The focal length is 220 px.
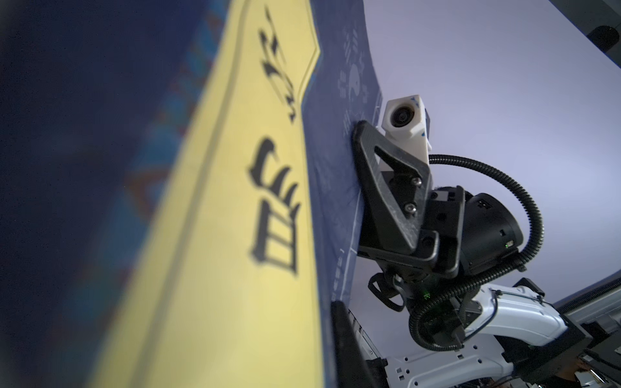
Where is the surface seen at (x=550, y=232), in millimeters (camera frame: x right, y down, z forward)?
(599, 100, 553)

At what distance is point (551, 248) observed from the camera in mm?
555

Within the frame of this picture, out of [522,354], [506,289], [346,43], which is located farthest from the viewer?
[522,354]

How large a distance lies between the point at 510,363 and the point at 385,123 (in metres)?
0.42

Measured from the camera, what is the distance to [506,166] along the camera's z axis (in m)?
0.57

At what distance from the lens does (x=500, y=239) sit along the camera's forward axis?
0.635ft

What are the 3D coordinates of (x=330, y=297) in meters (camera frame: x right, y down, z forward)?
(0.006, 0.040, 0.087)

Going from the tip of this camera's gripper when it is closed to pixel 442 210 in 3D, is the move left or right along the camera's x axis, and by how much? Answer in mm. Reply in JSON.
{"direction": "right", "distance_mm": 91}

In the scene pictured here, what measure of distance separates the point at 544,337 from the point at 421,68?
0.59 m

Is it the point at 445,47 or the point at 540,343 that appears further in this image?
the point at 445,47

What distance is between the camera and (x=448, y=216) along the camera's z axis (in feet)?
0.50

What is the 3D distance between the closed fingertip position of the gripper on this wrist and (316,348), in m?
0.03

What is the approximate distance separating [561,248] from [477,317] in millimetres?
503

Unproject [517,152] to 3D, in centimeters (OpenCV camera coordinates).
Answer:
(52.3, -9.3, 56.4)

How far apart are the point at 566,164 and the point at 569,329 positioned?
0.42m

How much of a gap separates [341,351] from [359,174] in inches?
3.30

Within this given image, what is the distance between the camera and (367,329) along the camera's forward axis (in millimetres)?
732

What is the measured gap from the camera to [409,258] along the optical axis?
0.14 meters

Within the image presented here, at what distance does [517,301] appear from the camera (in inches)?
11.83

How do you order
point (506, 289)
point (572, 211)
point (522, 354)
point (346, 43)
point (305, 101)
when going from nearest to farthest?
point (305, 101), point (346, 43), point (506, 289), point (522, 354), point (572, 211)

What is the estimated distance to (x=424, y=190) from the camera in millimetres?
150

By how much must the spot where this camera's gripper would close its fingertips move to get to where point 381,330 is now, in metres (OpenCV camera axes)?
(0.221, 0.381, 0.626)

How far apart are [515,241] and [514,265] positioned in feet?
0.08

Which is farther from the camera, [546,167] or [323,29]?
[546,167]

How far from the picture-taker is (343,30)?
0.10m

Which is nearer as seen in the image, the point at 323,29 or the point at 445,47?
the point at 323,29

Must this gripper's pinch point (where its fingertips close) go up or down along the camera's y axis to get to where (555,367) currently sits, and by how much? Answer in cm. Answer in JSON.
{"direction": "down", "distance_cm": 19.9}
